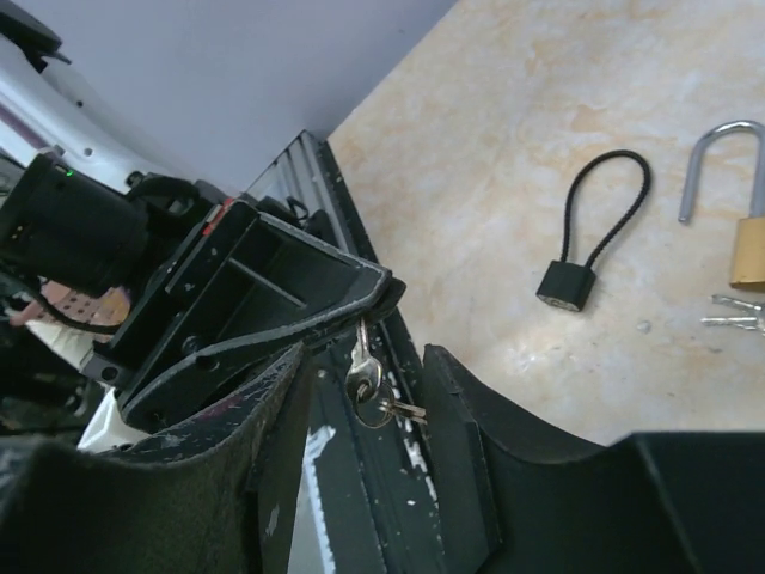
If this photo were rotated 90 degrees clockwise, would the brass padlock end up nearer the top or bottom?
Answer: bottom
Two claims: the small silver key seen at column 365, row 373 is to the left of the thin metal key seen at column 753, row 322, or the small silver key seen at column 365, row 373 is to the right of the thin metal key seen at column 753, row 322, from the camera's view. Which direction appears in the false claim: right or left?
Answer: right
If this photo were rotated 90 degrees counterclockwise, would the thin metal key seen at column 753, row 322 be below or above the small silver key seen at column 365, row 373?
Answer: above
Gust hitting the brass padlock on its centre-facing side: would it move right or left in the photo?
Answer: right
